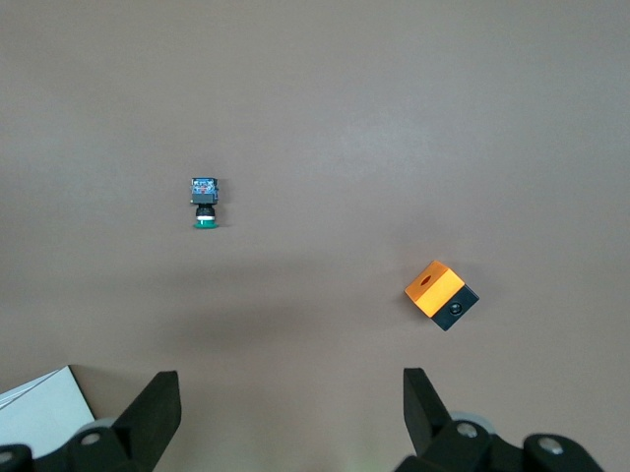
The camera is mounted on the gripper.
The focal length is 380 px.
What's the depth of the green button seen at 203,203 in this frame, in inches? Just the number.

23.4

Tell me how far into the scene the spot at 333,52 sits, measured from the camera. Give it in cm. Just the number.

59.1

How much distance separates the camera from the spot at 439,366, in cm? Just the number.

64.8

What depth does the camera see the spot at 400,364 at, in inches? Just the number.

25.6

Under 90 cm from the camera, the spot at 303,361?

yes

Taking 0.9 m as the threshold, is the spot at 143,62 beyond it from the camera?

no

